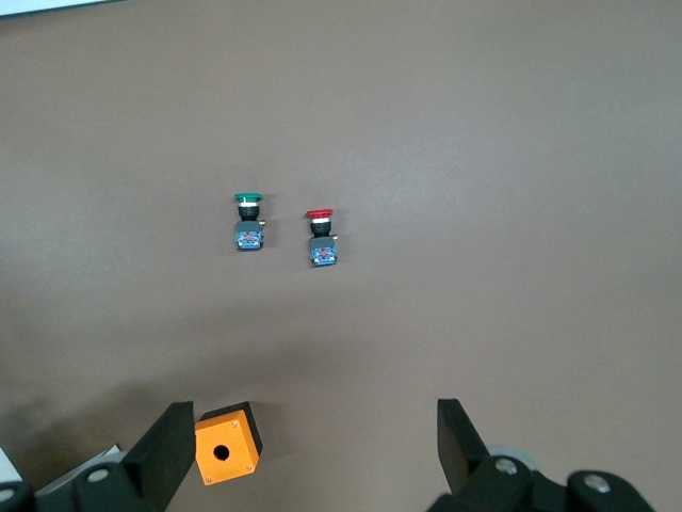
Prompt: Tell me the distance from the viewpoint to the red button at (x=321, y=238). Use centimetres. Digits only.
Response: 57.2

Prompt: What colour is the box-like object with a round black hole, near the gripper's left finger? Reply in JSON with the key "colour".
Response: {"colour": "orange"}

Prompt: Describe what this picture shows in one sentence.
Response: Two push-button switches, one with a green cap and one with a red cap, lie on a plain greyish surface, with an orange box that has a hole in it near the black gripper fingers at the bottom.

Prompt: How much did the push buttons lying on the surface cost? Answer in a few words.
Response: Can't tell from the photo.

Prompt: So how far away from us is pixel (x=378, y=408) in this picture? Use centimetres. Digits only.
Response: 61.9

